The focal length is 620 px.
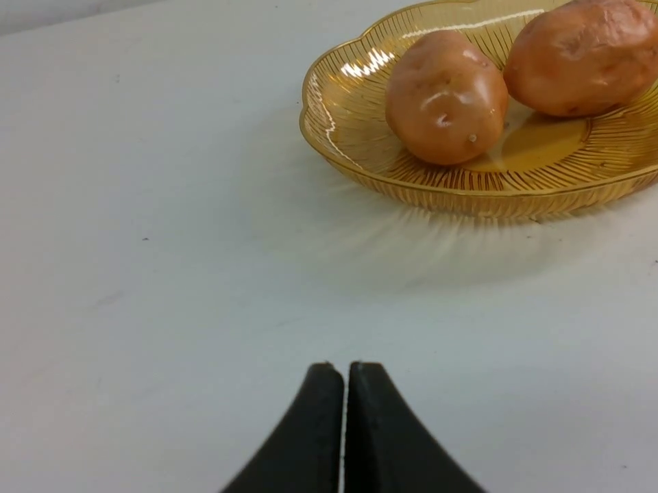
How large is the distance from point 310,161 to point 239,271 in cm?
10.6

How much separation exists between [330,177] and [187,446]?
0.19 meters

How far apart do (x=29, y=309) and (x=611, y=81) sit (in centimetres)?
34.6

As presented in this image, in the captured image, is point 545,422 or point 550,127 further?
point 550,127

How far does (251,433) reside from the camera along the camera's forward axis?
257 mm

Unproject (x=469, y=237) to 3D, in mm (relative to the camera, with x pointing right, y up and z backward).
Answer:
(74, 4, -323)

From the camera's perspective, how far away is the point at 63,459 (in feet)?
0.86

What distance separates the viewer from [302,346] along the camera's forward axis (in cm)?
28.7

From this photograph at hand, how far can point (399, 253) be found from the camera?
32.4 centimetres

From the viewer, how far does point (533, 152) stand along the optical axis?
36.3 centimetres

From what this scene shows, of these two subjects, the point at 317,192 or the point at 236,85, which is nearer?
the point at 317,192

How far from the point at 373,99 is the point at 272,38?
201 millimetres

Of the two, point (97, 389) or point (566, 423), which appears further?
point (97, 389)

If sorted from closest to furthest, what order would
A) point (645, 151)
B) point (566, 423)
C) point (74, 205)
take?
point (566, 423), point (645, 151), point (74, 205)

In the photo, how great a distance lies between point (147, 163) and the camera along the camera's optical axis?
0.44 meters

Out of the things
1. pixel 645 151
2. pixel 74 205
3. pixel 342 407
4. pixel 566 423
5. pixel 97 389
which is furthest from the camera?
pixel 74 205

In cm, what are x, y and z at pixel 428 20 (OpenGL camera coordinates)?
(7.0, 16.1, -44.3)

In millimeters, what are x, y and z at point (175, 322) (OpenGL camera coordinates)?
(-78, -39, -314)

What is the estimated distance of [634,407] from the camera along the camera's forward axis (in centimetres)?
23.4

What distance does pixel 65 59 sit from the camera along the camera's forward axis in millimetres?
622

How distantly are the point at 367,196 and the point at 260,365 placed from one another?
130mm

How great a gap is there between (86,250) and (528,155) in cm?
26.9

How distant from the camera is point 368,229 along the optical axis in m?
0.34
